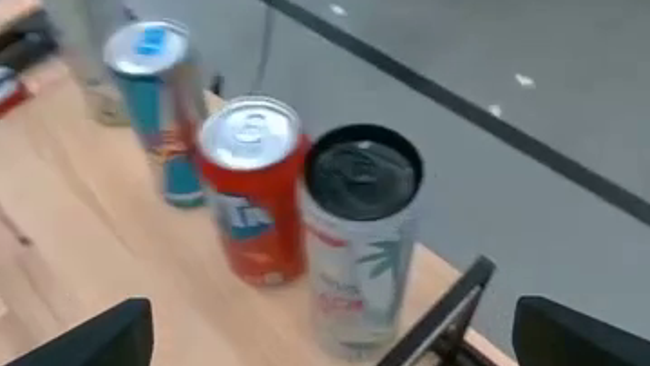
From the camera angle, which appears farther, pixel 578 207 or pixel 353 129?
pixel 578 207

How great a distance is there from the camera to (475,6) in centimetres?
220.1

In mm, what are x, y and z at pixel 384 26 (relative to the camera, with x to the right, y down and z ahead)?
(208, -553, 2139)

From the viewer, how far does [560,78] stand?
6.426 feet

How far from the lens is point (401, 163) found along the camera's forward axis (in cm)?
26.2

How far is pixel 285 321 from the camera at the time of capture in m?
0.381

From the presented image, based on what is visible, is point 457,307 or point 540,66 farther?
point 540,66

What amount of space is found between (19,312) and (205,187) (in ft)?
1.110

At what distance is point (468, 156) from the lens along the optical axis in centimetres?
176.2

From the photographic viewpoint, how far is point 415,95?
192.1 cm

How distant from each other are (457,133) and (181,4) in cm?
116.0

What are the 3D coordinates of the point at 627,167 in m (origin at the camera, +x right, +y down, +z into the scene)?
(0.857, -0.041, 1.729)

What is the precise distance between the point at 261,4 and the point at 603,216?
138.3 centimetres

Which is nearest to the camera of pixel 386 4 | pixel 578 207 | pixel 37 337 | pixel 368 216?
pixel 368 216

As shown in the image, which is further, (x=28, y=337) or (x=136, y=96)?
(x=28, y=337)

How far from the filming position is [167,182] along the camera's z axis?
413 mm

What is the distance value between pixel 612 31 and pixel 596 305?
107.6 centimetres

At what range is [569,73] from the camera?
1.975 m

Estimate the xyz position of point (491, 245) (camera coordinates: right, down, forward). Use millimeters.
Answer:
(439, 168, 1582)

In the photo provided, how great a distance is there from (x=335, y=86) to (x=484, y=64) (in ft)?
1.645

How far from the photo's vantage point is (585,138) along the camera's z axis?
1799 millimetres

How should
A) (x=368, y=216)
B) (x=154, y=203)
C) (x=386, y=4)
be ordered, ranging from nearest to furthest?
1. (x=368, y=216)
2. (x=154, y=203)
3. (x=386, y=4)

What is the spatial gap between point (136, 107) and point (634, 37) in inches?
83.31
